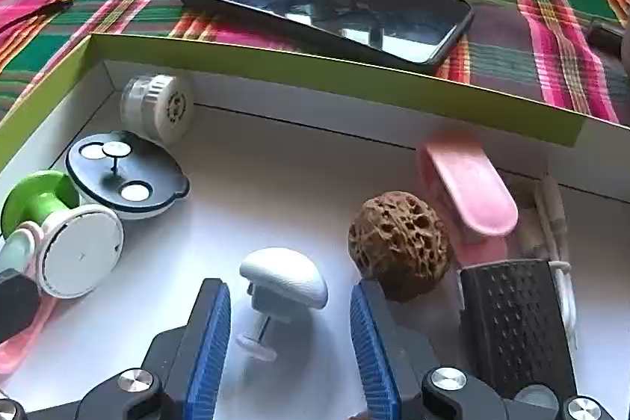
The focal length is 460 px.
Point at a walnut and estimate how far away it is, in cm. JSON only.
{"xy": [399, 247], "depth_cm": 12.1}
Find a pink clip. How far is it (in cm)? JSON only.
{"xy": [465, 190], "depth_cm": 12.9}
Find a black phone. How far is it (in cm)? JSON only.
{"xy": [345, 11], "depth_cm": 22.7}
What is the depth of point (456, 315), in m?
0.130
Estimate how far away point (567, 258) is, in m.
0.126
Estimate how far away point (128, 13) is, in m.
0.274
